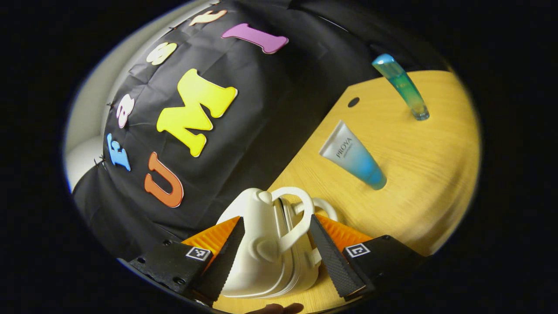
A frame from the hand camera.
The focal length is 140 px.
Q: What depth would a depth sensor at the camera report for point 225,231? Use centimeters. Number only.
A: 9.8
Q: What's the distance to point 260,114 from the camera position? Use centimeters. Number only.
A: 46.3
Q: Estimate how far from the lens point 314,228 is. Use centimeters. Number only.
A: 11.7
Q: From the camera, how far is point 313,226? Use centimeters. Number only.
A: 12.1
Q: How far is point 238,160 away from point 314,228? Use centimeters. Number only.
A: 44.0
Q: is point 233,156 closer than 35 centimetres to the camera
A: no
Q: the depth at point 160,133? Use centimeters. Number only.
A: 46.5
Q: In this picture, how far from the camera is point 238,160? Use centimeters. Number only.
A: 51.0
